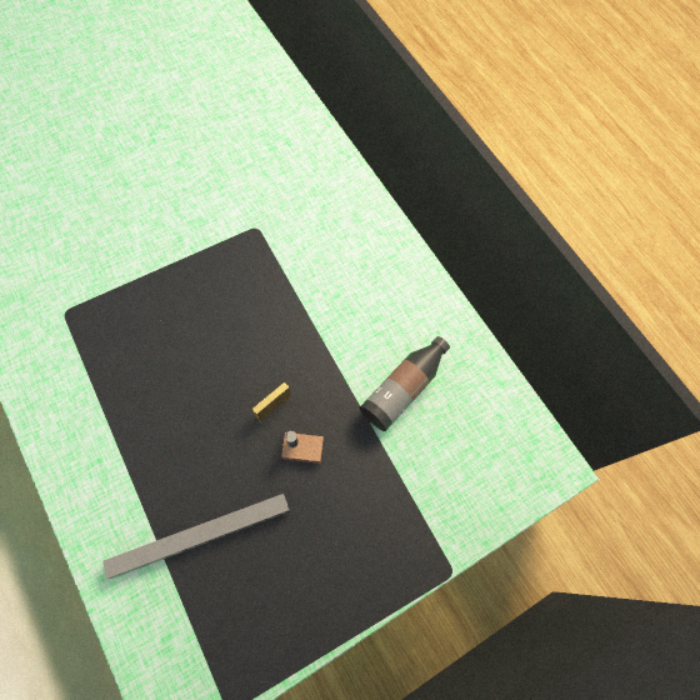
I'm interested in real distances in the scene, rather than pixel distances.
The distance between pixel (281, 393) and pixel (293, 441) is 8.4 cm.
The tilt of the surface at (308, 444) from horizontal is 0°.
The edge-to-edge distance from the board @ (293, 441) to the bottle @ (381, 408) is 7.4 cm.
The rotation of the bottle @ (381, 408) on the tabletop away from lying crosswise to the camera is 48°.
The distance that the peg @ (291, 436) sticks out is 4.6 cm.
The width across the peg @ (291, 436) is 1.7 cm.
